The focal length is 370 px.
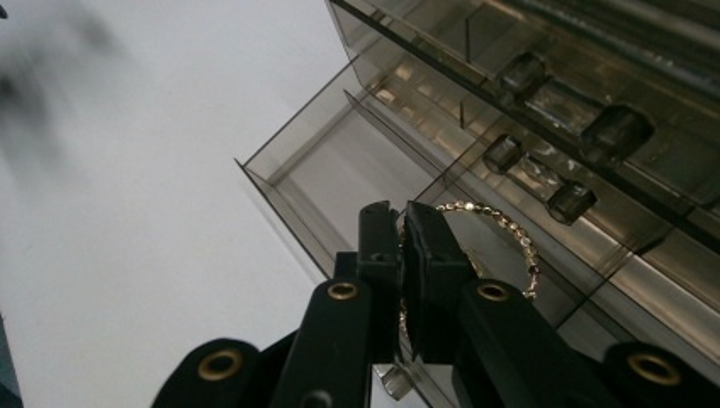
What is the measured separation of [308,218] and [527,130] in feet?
0.39

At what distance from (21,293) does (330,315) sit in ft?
0.92

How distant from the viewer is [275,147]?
21.5 cm

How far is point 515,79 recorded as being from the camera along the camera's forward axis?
88 mm

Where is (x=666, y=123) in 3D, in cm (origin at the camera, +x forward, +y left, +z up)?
(7.2, -6.1, 1.6)

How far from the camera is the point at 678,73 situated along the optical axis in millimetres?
64

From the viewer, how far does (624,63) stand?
7.0 centimetres

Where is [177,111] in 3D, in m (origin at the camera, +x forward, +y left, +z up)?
(0.253, 0.125, 0.065)

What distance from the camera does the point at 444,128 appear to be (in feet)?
0.60

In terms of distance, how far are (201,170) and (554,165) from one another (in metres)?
0.20

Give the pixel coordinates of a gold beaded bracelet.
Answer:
(500, 230)

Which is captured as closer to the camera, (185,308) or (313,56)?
(185,308)

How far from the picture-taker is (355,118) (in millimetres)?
205

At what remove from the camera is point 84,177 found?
0.26 m

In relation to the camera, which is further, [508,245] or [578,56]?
[508,245]

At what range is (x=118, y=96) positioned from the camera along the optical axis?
0.28 metres

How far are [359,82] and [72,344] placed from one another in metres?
0.22

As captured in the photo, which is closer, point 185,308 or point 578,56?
point 578,56
